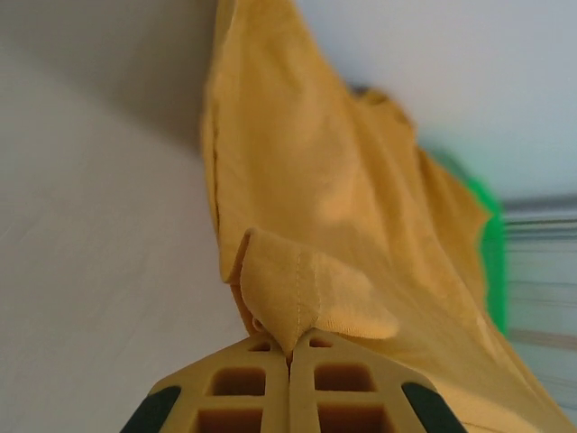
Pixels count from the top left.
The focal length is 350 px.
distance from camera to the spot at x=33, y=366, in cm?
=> 22.6 centimeters.
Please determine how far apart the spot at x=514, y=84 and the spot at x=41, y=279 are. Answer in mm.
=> 634 millimeters.
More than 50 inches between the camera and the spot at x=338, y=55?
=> No.
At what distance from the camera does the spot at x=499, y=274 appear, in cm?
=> 76.2 centimeters.
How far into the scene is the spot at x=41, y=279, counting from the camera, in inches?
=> 9.2 inches.
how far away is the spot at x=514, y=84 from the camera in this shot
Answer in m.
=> 0.524 meters.
